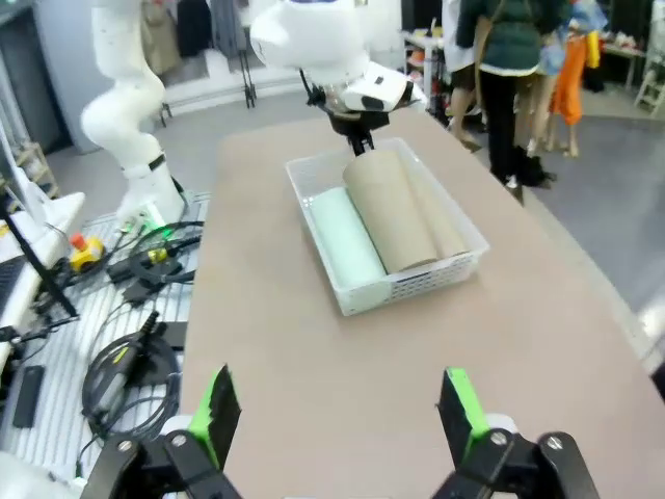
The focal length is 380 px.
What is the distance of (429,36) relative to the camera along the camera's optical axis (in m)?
2.66

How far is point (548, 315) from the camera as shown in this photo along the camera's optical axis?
455mm

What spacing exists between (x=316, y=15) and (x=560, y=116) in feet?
10.92

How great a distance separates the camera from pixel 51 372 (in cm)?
60.9

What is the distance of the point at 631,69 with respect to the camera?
3498mm

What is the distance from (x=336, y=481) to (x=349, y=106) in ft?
1.49

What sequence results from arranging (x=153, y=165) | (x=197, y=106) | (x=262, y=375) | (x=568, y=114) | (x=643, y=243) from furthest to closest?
(x=197, y=106), (x=568, y=114), (x=643, y=243), (x=153, y=165), (x=262, y=375)

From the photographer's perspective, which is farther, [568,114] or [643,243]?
[568,114]

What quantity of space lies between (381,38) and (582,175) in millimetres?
2511

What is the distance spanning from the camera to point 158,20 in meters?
2.79

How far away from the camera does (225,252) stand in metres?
0.61

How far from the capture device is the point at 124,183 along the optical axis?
2703 mm

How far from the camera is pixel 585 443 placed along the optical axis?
0.32 meters

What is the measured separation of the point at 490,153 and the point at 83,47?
3785 millimetres

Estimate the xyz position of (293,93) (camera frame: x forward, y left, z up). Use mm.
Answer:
(3766, 464, 1795)

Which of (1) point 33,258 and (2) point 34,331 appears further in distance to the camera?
(2) point 34,331

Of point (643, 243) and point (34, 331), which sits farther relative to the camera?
point (643, 243)

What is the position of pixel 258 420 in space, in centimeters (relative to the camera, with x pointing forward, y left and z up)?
(39.3, 8.8, -18.0)

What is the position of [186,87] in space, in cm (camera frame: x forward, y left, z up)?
(353.0, 160.7, 184.4)

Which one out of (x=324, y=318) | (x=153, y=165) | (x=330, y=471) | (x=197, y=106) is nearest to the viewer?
(x=330, y=471)

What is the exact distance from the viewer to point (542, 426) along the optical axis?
0.35 m

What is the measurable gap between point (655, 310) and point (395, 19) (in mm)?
3558

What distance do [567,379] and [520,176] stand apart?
2.10m
